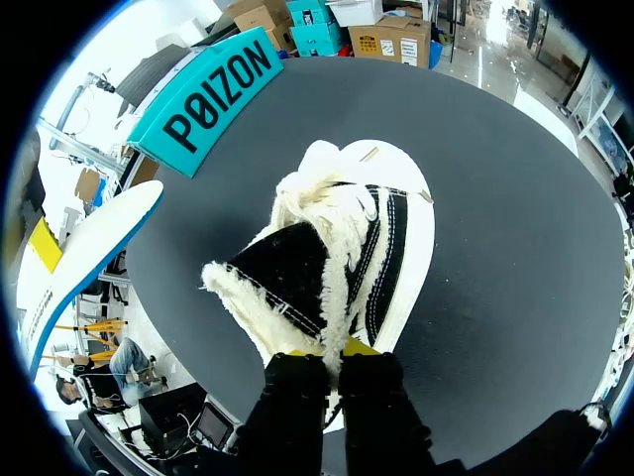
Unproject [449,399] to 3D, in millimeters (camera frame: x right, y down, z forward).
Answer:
(134, 165, 163)

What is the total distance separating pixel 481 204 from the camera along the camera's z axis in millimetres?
198

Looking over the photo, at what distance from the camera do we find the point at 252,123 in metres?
0.32

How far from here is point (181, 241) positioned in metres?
0.30

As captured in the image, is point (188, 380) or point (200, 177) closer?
point (200, 177)

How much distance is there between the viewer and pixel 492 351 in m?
0.16

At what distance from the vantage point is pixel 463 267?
0.630ft

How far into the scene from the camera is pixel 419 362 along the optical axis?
0.601 feet

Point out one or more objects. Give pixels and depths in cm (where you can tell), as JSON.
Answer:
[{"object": "shoe", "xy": [357, 238]}, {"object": "shoebox", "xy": [214, 94], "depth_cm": 25.9}]

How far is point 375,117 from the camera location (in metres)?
0.26

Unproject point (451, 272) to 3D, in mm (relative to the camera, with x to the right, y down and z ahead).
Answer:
(128, 21, 195)

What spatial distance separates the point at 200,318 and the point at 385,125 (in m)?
0.39

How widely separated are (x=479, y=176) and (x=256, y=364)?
0.37 metres

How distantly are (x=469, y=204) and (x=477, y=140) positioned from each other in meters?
0.12

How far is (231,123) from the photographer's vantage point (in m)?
0.34

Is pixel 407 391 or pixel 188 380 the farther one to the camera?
pixel 188 380

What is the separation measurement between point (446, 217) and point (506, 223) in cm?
8.8
